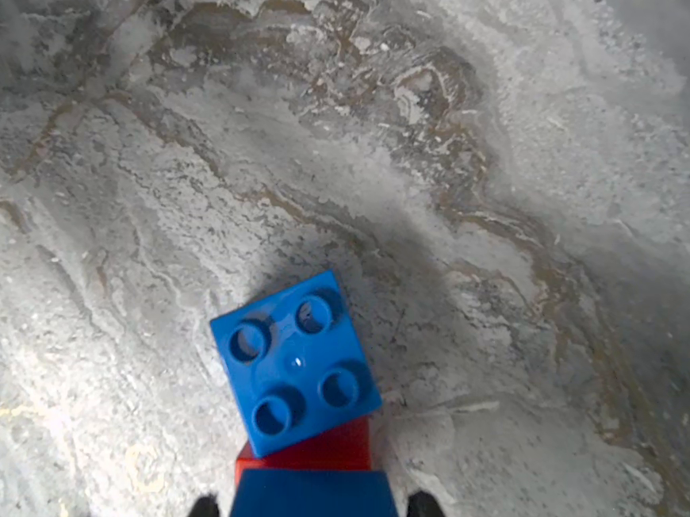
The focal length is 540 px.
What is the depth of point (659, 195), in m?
0.156
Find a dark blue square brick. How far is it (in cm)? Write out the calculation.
Pixel: (287, 342)
Endpoints: (231, 388), (358, 339)
Size in pixels = √((358 − 231)² + (388 − 339)²) = 136 px
True size ≈ 3.1 cm
Depth = focal length × true size / size in pixels = 540 × 3.1 / 136 = 12.3 cm
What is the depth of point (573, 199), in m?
0.157
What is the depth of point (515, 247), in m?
0.158
